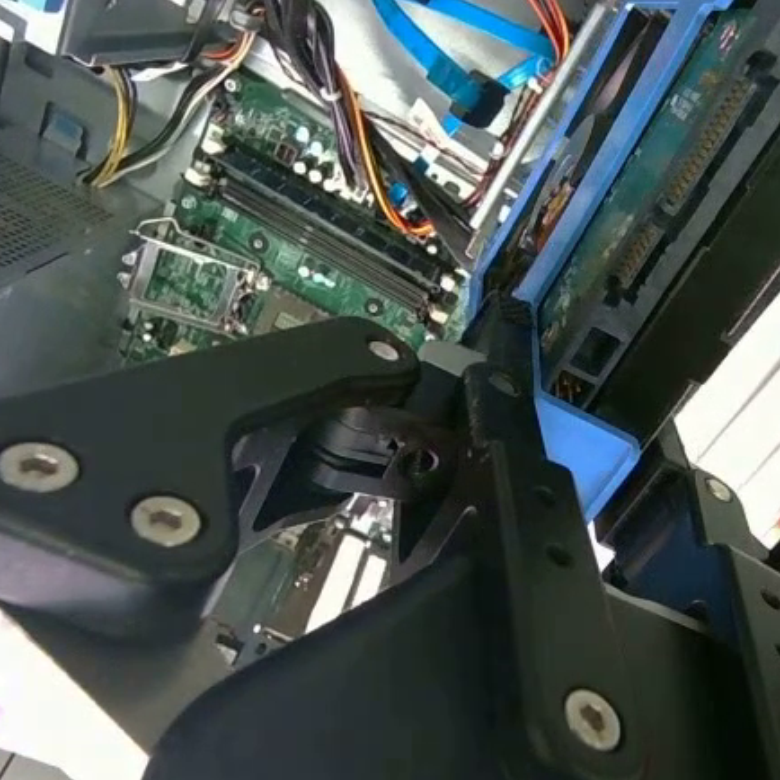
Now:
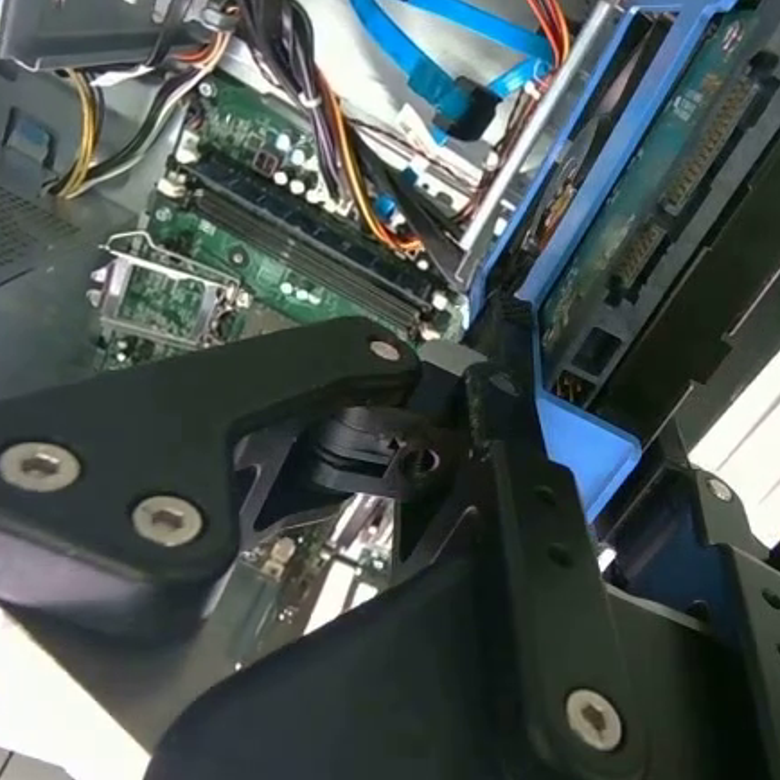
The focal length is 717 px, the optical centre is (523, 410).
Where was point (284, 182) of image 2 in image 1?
[303, 171]
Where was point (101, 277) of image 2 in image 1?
[131, 261]
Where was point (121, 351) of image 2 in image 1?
[147, 332]
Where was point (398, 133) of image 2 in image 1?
[410, 126]
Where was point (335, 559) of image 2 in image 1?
[346, 532]
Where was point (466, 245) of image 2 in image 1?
[474, 228]
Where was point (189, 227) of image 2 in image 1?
[213, 214]
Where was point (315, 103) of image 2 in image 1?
[335, 97]
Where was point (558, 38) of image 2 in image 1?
[558, 37]
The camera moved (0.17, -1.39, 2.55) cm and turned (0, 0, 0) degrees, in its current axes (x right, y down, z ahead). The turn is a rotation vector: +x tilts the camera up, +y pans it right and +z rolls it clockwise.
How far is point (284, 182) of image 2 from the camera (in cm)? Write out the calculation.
In image 1: (303, 171)
Lens distortion: small
Without the rotation = (303, 171) rotated by (0, 0, 0) degrees = (303, 171)
Parallax in x = 303 - 284 = 19 px
Pixels from centre = 303 - 523 = -220 px
Depth = (focal length · move right - pixels from centre · move ahead) / parallax = (717 · 0.17 - (-220) · 2.55) / 19 = (121.89 - (-561)) / 19 = 682.89 / 19 = 35.9 cm
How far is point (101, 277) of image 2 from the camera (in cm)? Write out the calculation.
In image 1: (131, 261)
Lens distortion: small
Without the rotation = (131, 261) rotated by (0, 0, 0) degrees = (131, 261)
Parallax in x = 131 - 101 = 30 px
Pixels from centre = 131 - 523 = -392 px
Depth = (focal length · move right - pixels from centre · move ahead) / parallax = (717 · 0.17 - (-392) · 2.55) / 30 = (121.89 - (-999.6)) / 30 = 1121.49 / 30 = 37.4 cm
